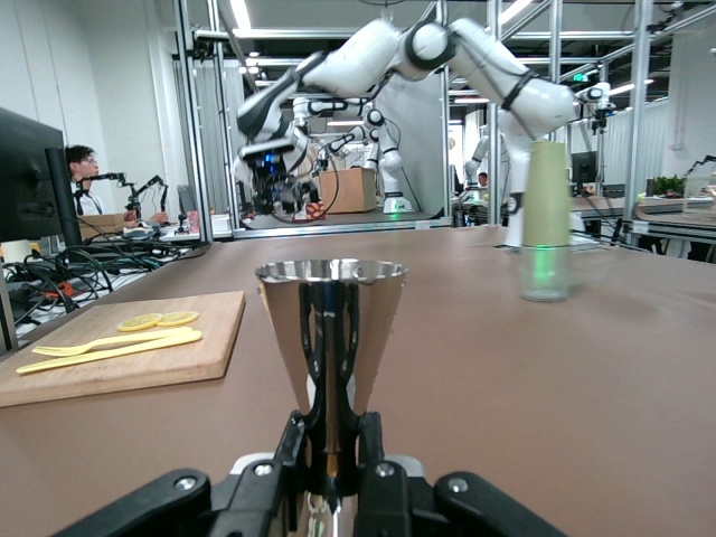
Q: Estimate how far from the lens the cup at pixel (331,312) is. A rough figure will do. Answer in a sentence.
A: That's 12 cm.
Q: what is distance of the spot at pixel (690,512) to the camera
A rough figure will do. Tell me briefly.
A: Estimated at 23 cm.
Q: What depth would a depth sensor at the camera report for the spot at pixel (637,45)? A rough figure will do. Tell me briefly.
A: 173 cm.
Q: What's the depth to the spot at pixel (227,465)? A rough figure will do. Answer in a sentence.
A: I'd estimate 29 cm.
